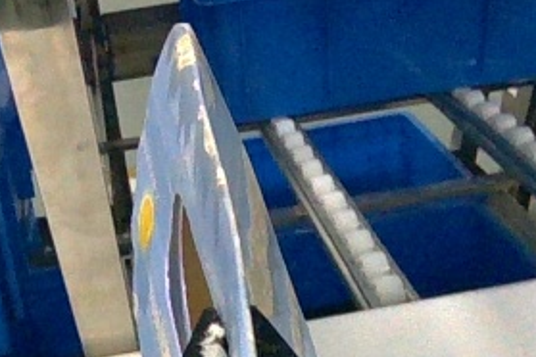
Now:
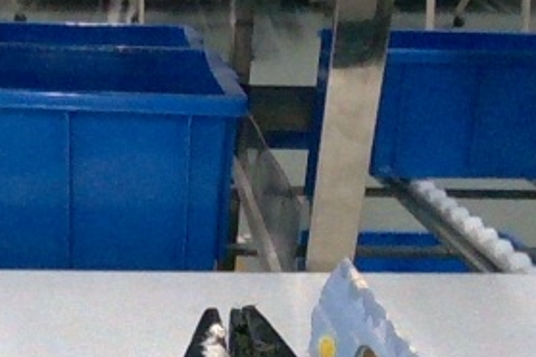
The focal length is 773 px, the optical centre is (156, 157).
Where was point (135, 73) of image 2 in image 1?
out of view
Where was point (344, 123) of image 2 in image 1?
[78, 215]
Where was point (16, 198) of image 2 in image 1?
out of view
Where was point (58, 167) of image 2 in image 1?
out of view
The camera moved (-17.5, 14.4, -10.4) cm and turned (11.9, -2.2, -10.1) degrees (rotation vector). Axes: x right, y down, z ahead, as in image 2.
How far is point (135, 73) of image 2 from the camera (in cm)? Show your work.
Same point in image 1: out of view, so can't triangulate
Depth ~ 95.3 cm
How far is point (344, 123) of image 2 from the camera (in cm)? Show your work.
Same point in image 1: (78, 215)
Lens distortion: small
Without the rotation = (78, 215) rotated by (-11.9, 2.2, 10.1) degrees = (82, 367)
Disparity in x = 82 - 344 = -262 px
Pixels from centre = 82 - 156 = -74 px
Depth = (focal length * move right - pixels from centre * move ahead) / disparity = (773 * (-17.5) - (-74) * (-10.4)) / (-262) = (-13527.5 - 769.6) / (-262) = -14297.1 / (-262) = 54.6 cm
